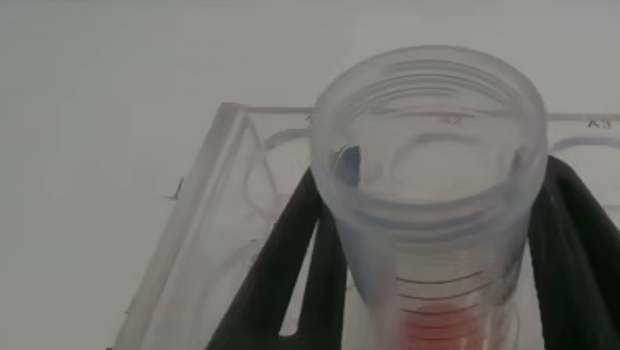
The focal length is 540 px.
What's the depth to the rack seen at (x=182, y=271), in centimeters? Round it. approx. 21 cm
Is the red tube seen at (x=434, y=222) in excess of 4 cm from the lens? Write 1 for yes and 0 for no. 1
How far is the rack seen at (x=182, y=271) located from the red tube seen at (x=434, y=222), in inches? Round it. approx. 6 in
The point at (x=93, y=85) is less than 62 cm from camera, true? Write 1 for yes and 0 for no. 1
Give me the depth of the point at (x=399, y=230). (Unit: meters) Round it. approx. 0.09 m
